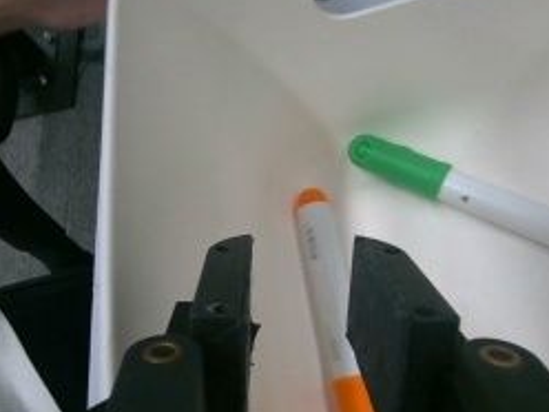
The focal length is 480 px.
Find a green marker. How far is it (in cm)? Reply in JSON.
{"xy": [503, 209], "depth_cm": 20.6}
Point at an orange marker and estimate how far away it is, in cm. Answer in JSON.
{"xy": [335, 348], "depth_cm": 19.9}
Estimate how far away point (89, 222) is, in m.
1.097
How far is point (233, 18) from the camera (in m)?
0.157
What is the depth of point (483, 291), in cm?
20.7
